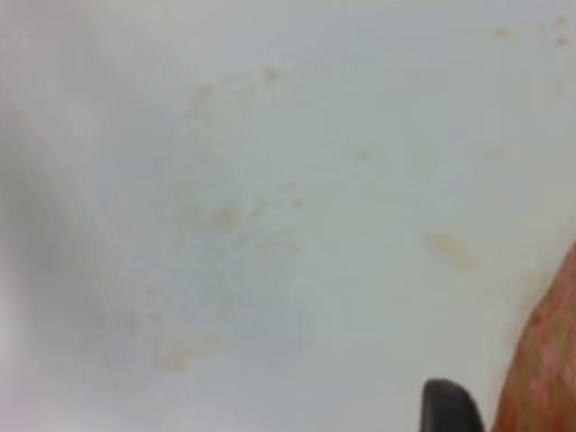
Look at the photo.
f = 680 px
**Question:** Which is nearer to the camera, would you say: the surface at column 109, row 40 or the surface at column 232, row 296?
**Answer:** The surface at column 232, row 296

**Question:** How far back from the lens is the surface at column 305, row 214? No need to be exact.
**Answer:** About 10 in

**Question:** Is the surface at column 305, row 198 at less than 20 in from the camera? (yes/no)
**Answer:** Yes

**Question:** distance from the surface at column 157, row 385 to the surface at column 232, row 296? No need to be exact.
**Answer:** About 2 in

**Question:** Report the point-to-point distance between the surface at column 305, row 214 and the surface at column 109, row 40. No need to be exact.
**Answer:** About 5 in

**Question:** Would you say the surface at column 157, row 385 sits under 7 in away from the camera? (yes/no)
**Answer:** No

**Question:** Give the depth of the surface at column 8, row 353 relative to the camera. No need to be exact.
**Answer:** About 11 in

